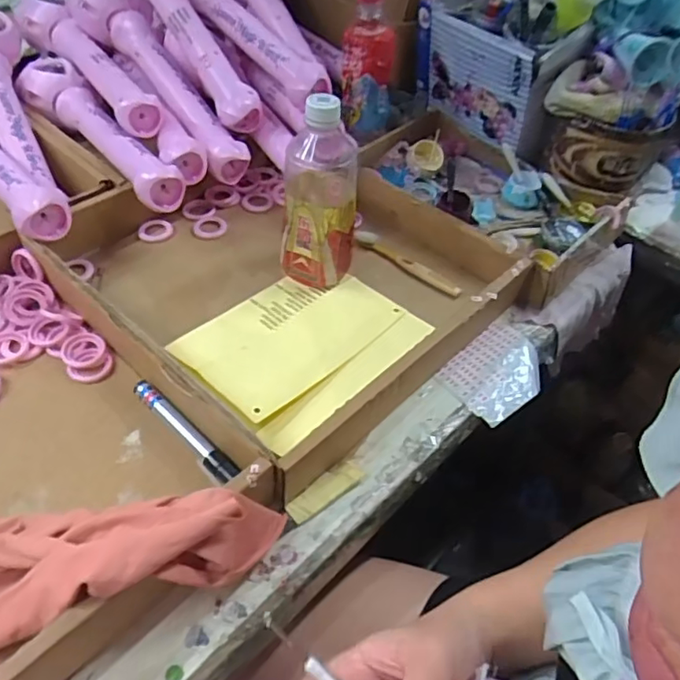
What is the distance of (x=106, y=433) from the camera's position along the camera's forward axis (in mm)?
485

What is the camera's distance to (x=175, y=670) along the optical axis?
37.8 cm

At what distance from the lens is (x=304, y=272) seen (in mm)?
602

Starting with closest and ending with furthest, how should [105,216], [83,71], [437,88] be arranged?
[105,216], [83,71], [437,88]

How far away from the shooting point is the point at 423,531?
40.85 inches

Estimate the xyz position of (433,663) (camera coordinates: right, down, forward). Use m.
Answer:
(0.050, 0.173, 0.316)

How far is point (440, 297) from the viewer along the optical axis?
61.4 cm

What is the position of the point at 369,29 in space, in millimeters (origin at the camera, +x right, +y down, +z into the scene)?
(34, -357, 679)

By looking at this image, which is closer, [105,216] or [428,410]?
[428,410]

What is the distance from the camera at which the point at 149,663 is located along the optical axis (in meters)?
0.381

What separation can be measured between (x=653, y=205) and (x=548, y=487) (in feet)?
1.620

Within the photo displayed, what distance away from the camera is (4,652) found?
0.351 metres

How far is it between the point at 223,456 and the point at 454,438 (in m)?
0.201

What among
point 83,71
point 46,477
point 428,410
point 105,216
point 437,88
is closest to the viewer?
point 46,477

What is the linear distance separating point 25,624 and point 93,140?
1.690 ft

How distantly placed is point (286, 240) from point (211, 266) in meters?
0.089

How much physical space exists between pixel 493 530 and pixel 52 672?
0.834 metres

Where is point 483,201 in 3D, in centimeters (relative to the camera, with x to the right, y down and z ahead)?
(18.1, -17.4, 74.5)

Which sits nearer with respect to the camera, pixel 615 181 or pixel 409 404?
pixel 409 404

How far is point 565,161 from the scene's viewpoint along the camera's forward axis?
0.718 metres

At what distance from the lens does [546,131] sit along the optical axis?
2.385ft

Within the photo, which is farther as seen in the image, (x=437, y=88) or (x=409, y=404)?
(x=437, y=88)

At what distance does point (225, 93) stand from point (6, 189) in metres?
0.246
